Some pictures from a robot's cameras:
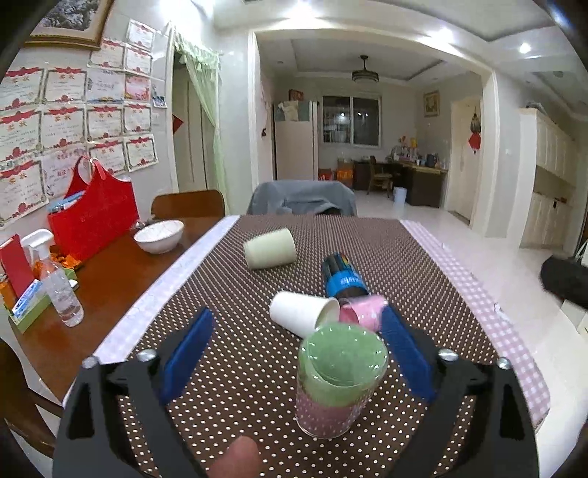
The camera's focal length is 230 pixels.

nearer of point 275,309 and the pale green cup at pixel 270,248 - point 275,309
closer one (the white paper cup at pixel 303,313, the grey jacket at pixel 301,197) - the white paper cup
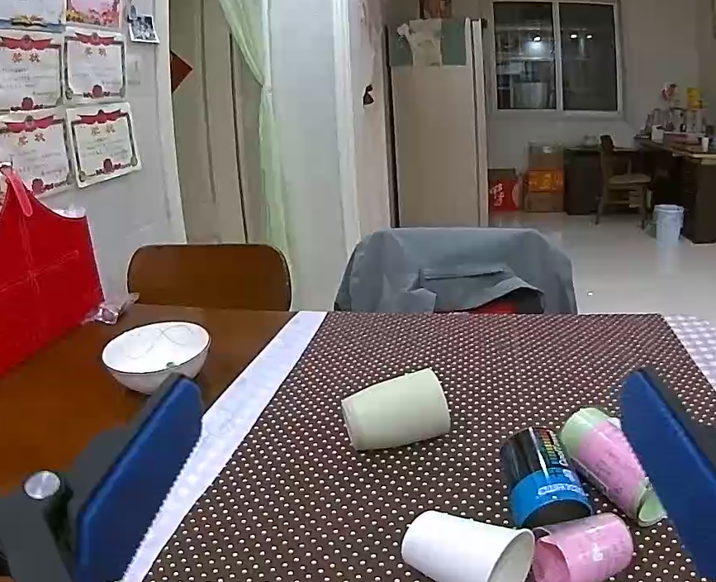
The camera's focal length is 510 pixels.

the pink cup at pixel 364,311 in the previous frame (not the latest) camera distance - 1.0 ft
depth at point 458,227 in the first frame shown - 8.8 ft
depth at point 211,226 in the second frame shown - 8.2 ft
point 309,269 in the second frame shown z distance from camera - 8.7 ft
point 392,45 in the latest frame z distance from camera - 11.8 ft
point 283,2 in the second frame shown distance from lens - 7.2 ft
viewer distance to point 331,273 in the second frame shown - 8.7 ft
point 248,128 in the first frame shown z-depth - 7.0 ft
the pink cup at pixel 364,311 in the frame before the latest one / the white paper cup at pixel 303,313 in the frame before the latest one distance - 0.3 ft
